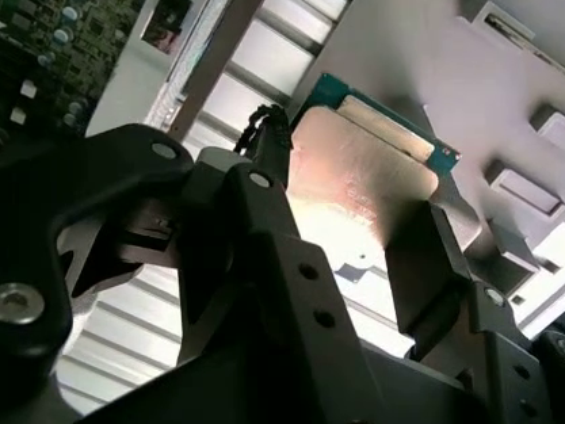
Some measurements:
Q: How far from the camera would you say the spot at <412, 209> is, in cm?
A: ~15.4 centimetres
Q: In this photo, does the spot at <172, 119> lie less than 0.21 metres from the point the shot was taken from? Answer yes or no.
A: no
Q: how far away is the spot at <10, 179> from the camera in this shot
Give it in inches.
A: ~3.4 inches
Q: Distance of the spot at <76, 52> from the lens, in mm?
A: ~329 millimetres
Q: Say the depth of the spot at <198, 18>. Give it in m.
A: ~0.169 metres
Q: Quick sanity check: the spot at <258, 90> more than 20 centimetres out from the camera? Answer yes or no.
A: yes
